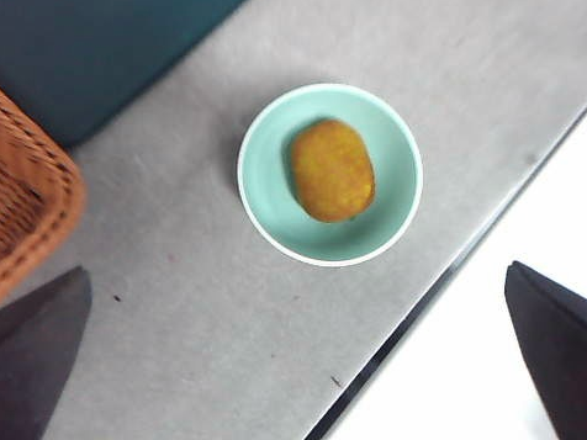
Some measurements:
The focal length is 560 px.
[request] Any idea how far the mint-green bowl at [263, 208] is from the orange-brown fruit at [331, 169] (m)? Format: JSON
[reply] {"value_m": 0.059}
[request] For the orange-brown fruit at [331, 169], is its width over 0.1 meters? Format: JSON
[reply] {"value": false}
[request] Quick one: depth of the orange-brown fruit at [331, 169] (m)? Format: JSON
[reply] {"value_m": 0.373}
